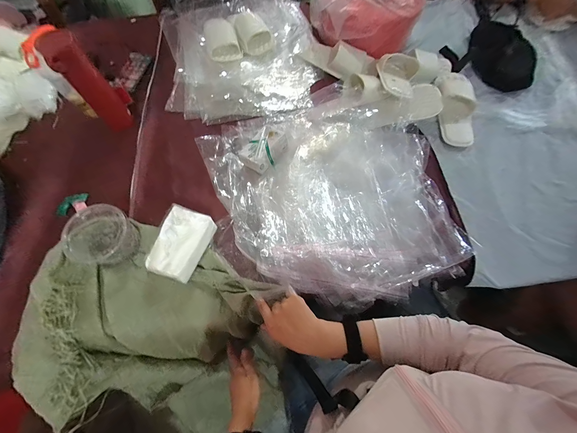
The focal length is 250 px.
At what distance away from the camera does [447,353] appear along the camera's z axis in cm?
33.2

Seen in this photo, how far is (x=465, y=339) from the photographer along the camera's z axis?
1.073 ft

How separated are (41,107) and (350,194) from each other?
0.821 metres

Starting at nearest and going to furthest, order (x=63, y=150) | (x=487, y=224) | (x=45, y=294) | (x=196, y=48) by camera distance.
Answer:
(x=45, y=294)
(x=487, y=224)
(x=63, y=150)
(x=196, y=48)

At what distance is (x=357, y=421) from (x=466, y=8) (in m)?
1.086

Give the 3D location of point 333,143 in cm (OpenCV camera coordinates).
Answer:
(10.6, -17.2, 58.3)

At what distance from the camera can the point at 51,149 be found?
0.605 meters

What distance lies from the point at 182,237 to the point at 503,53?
3.176 feet

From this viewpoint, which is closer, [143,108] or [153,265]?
[153,265]

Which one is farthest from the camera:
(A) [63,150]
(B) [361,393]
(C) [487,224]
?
(A) [63,150]

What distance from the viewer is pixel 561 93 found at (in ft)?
2.150

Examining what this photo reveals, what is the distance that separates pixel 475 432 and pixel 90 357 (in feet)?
2.067

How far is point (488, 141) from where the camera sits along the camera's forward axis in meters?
0.600

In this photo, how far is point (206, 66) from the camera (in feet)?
2.235

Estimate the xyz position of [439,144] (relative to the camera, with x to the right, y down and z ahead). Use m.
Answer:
(0.382, -0.183, 0.626)

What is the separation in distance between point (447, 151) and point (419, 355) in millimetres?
496

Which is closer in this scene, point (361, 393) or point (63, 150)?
point (361, 393)

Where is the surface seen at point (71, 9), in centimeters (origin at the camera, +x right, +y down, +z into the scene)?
(-102.2, -97.5, 116.3)

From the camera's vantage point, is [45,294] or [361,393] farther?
[45,294]

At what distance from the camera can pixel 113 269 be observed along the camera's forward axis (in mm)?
497

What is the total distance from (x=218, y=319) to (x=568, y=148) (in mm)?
889

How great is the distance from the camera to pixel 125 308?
1.546 ft

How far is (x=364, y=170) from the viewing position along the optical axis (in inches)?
22.04
